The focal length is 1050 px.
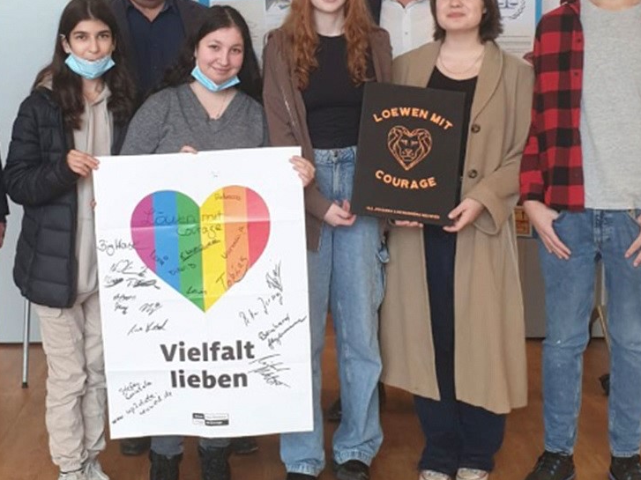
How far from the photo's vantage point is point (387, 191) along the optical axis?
275cm

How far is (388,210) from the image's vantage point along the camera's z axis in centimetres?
275

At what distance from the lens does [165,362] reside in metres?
2.67

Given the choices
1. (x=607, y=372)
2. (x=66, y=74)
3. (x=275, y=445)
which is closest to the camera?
(x=66, y=74)

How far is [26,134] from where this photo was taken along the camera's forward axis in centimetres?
264

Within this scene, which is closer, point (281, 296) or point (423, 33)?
point (281, 296)

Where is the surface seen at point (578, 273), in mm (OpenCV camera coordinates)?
(675, 87, 2825)

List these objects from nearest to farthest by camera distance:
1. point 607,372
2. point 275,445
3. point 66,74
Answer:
point 66,74 → point 275,445 → point 607,372

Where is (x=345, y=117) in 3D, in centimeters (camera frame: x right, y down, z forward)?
(6, -32, 279)

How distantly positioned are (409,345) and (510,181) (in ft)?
1.71

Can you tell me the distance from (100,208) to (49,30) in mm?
1950

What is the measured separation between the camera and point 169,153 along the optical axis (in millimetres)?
2644

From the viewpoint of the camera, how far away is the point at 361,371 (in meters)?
2.91

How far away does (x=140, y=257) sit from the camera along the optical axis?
8.61 ft

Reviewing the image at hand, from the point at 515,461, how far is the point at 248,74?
4.69ft

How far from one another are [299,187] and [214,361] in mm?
494

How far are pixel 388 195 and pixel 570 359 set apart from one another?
68 centimetres

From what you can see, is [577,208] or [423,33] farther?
[423,33]

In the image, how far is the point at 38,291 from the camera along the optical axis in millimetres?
2678

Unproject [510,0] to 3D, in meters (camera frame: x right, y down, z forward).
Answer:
(0.74, -0.93, 4.13)

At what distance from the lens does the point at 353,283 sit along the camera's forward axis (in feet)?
9.32

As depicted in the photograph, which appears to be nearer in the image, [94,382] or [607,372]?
[94,382]

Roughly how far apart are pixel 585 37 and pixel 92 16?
1.26 meters
